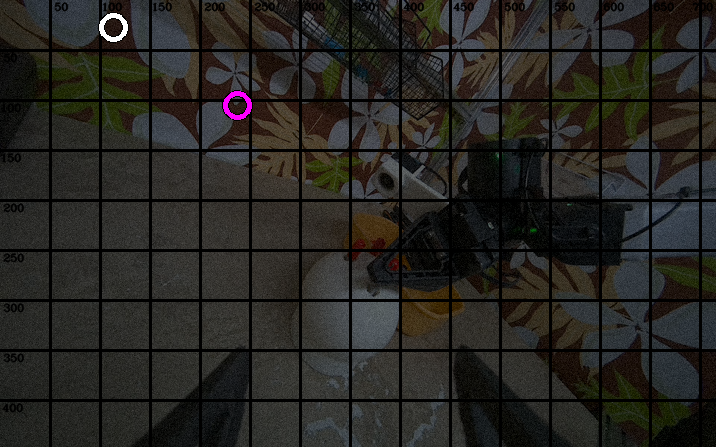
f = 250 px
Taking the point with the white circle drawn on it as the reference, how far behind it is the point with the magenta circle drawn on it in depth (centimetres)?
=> 14.4 cm
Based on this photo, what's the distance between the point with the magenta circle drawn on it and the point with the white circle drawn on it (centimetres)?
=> 19.3 cm
